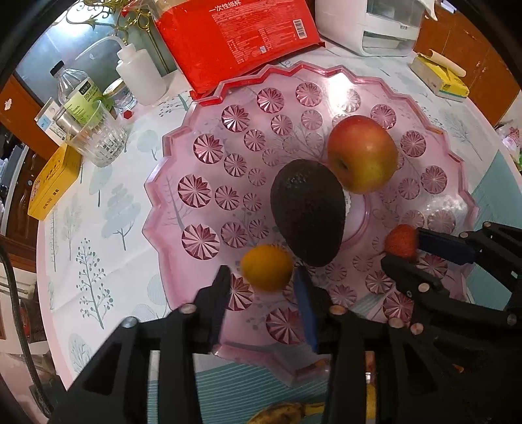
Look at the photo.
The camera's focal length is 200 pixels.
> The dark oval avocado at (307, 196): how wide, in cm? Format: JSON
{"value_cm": 5.4}
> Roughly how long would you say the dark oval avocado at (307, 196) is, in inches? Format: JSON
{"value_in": 3.0}
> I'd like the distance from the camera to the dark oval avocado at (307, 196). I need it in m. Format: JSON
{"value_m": 0.131}
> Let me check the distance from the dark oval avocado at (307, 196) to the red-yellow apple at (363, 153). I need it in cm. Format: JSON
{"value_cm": 5.9}
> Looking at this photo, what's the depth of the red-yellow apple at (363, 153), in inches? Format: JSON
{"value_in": 5.2}
